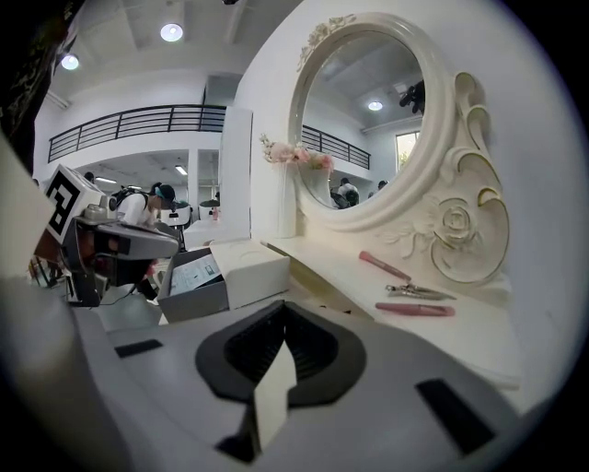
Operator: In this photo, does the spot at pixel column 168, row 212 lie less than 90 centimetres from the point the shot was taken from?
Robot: nope
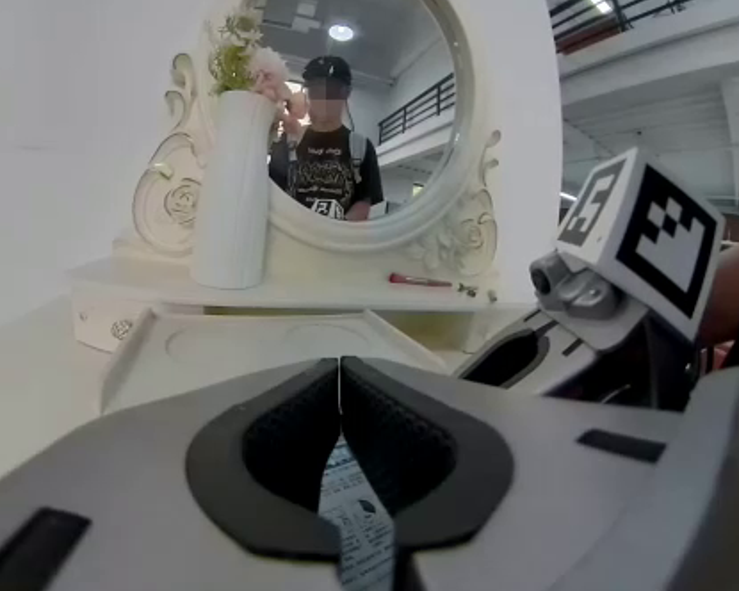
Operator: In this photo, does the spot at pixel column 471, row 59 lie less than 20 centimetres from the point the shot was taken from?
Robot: nope
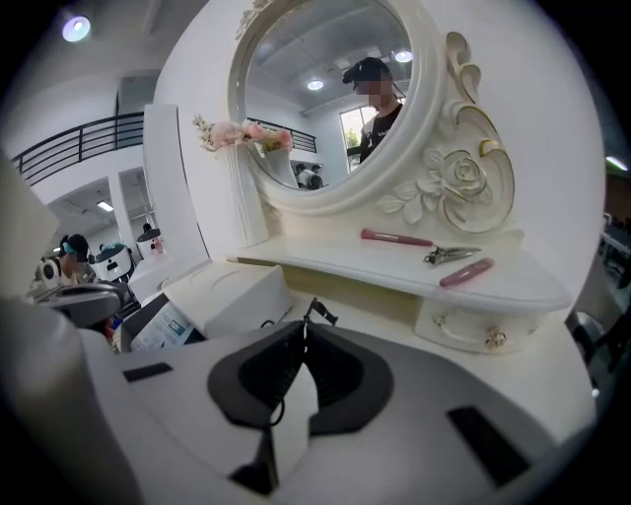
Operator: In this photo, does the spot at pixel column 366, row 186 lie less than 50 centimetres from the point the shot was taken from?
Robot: yep
